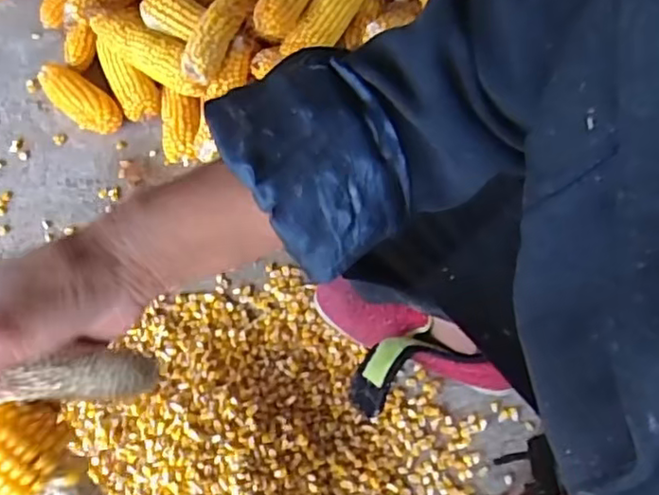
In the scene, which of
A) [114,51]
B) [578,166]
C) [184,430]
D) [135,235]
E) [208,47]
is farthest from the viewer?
[114,51]

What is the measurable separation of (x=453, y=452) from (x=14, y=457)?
0.516 metres

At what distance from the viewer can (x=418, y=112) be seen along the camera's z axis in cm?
30.5

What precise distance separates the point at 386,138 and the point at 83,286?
0.519 feet

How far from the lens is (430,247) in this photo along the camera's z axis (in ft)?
1.357

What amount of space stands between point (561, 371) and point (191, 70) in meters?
0.573

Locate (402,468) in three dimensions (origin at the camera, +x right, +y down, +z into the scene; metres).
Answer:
(0.076, 0.231, 0.681)

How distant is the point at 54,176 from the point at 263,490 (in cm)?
45.8

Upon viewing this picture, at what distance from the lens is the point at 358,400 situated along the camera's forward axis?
0.633 metres

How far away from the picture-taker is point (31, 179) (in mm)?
774

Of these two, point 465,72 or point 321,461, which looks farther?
point 321,461

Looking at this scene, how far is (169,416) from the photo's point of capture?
24.89 inches

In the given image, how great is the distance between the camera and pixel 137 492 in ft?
1.969

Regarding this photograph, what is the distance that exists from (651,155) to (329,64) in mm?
171

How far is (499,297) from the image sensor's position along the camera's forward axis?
1.359 feet

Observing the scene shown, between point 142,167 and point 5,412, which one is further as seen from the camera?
point 142,167

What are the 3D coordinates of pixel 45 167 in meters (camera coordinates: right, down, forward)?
(-0.362, -0.102, 0.779)

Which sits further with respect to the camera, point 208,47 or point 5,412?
point 208,47

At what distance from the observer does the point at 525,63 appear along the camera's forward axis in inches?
11.22

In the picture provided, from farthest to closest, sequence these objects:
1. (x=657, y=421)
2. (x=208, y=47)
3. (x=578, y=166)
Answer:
1. (x=208, y=47)
2. (x=578, y=166)
3. (x=657, y=421)

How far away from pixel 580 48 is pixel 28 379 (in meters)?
0.261

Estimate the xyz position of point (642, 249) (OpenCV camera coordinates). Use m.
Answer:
(0.098, 0.000, 0.204)

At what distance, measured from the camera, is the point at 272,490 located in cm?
61.9
